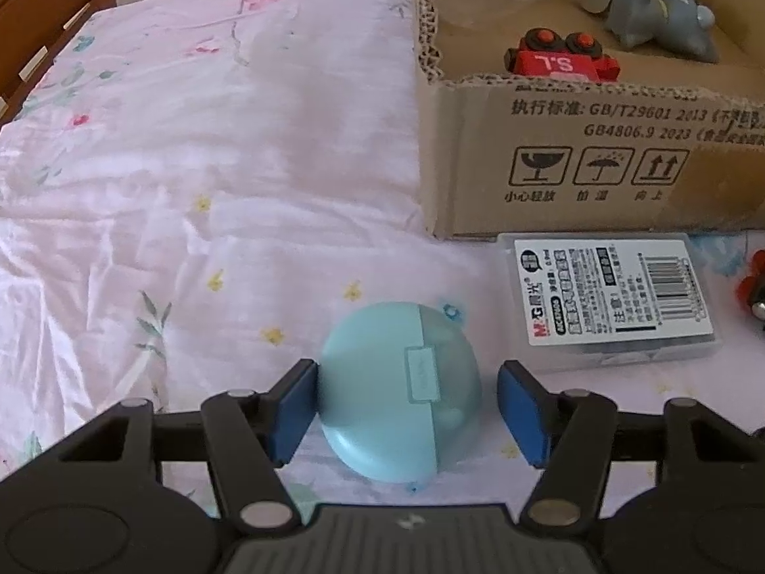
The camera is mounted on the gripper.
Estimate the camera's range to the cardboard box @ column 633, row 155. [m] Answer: 0.156
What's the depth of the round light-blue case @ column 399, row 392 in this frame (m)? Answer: 0.131
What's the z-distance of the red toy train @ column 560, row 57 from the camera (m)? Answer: 0.199
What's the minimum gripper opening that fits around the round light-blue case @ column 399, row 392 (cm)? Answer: 4.6
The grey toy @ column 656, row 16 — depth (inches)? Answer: 9.5
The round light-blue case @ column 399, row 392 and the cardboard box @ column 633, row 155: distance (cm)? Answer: 11.1
